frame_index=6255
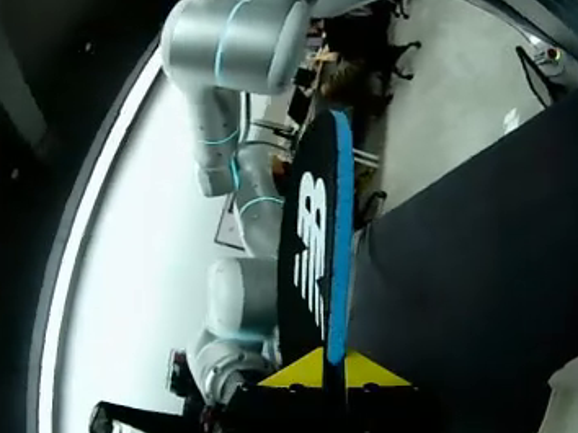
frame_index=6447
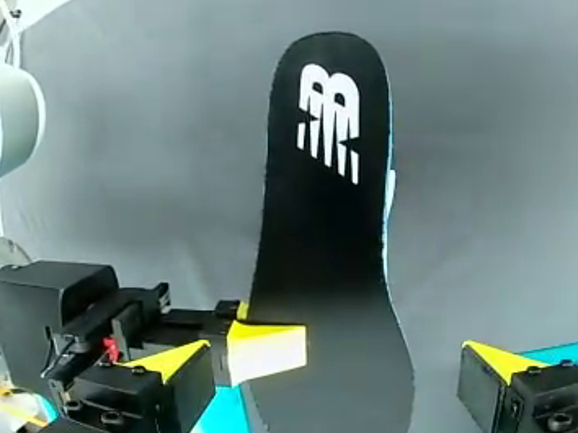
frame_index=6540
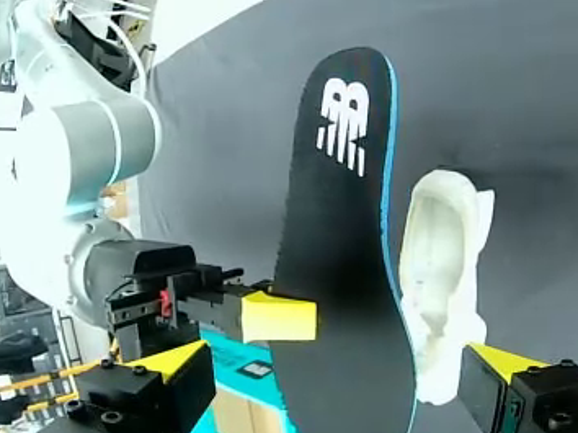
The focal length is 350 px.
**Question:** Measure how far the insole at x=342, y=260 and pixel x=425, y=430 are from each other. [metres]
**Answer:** 0.42

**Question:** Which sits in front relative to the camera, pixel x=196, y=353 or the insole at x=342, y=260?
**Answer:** pixel x=196, y=353

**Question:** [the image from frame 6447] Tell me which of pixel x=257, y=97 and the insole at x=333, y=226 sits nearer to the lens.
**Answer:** insole at x=333, y=226

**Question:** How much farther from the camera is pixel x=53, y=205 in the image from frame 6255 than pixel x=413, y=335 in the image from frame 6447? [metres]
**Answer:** 2.22

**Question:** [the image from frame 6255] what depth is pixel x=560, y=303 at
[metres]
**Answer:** 0.32

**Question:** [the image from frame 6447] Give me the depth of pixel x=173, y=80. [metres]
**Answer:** 0.45

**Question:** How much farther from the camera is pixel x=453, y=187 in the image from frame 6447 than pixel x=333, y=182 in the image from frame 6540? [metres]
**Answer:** 0.22

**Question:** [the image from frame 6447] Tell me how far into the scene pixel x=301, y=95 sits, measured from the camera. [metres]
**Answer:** 0.14

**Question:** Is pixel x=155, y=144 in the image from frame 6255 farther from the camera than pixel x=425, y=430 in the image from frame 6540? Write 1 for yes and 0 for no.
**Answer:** 1

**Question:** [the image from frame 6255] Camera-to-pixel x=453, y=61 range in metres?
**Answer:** 2.17

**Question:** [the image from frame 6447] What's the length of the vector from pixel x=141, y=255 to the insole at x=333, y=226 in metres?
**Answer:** 0.43

